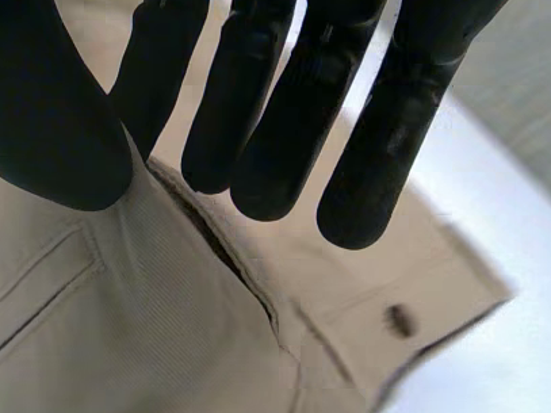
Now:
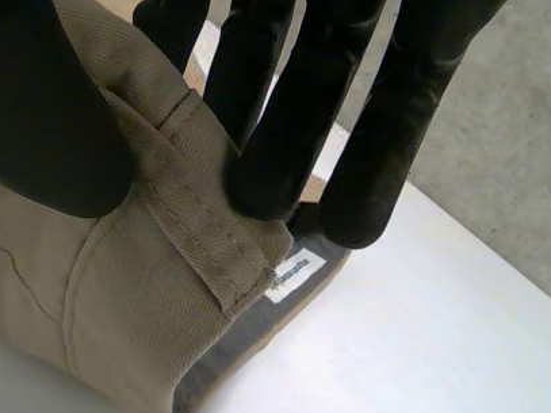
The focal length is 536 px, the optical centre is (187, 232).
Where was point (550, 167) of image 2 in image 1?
out of view
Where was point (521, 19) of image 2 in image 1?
out of view
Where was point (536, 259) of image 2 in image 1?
out of view
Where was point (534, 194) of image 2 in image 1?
out of view
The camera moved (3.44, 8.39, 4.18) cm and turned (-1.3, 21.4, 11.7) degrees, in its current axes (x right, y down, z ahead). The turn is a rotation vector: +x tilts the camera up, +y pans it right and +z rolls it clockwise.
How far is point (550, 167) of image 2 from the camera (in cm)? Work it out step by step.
Match in image 1: out of view, so can't triangulate
Estimated depth ≈ 58.6 cm
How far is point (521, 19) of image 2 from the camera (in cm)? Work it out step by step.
Match in image 1: out of view, so can't triangulate
Estimated depth ≈ 55.9 cm
